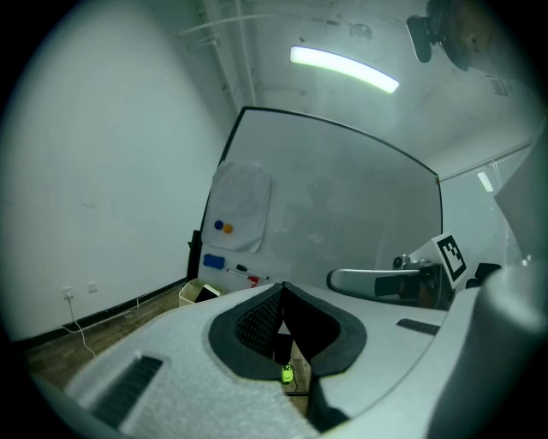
(1) distance from camera to the spot at pixel [341, 219]? I need it in cm. Round it. Reply in plain English.
Solution: Measured from the camera, the spot at pixel [341, 219] is 42 cm away.
(2) Give me the depth of the spot at pixel [273, 270]. I need it in cm. Round it. Reply in plain English.
Solution: Seen from the camera, the spot at pixel [273, 270] lies at a depth of 40 cm.
(3) Looking at this photo, what's the depth of the spot at pixel [330, 183]? I need it in cm. Round it. Reply in plain English.
Solution: The camera depth at the spot at pixel [330, 183] is 43 cm.
(4) Does the spot at pixel [236, 116] lie farther from the camera than the spot at pixel [177, 133]?
Solution: Yes.
(5) does the spot at pixel [268, 186] exceed 70 cm in distance from the camera
Solution: No.
